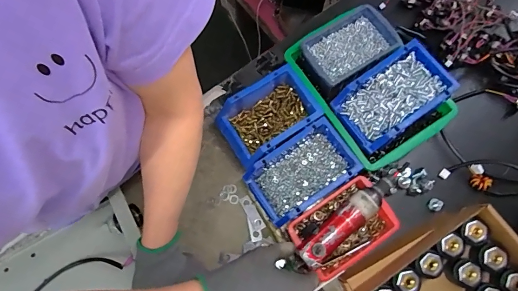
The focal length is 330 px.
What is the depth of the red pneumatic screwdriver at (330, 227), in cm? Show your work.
Opposite edges: (289, 270), (390, 179)
Physical size across the line of sight ≈ 19.5 cm
Apparent size = √((390 − 289)² + (270 − 179)²) = 136 px
Distance = focal length × physical size ÷ apparent size = 330 × 19.5 ÷ 136 = 47.3 cm
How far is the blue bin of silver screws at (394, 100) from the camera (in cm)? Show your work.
Opposite edges: (346, 129), (440, 63)
Physical size across the line of sight ≈ 17.4 cm
Apparent size = √((440 − 346)² + (129 − 63)²) = 115 px
Distance = focal length × physical size ÷ apparent size = 330 × 17.4 ÷ 115 = 49.9 cm
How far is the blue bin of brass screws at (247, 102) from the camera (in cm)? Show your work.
Opposite edges: (226, 141), (305, 86)
Physical size across the line of sight ≈ 16.2 cm
Apparent size = √((305 − 226)² + (141 − 86)²) = 96 px
Distance = focal length × physical size ÷ apparent size = 330 × 16.2 ÷ 96 = 55.7 cm
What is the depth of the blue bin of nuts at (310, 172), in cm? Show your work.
Opposite edges: (257, 202), (344, 142)
Physical size across the line of sight ≈ 16.9 cm
Apparent size = √((344 − 257)² + (202 − 142)²) = 106 px
Distance = focal length × physical size ÷ apparent size = 330 × 16.9 ÷ 106 = 52.6 cm
